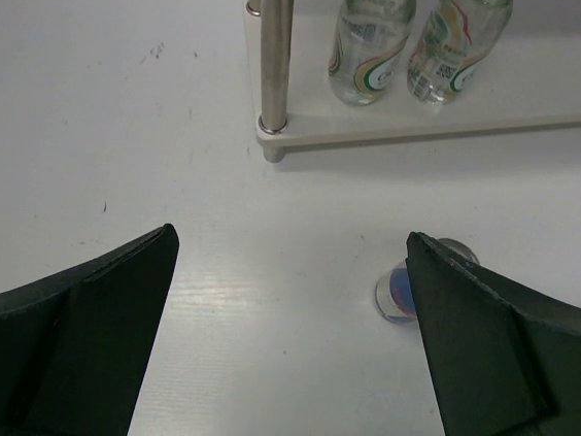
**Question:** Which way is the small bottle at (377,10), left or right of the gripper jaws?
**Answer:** right

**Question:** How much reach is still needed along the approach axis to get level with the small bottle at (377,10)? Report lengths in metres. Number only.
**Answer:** 0.236

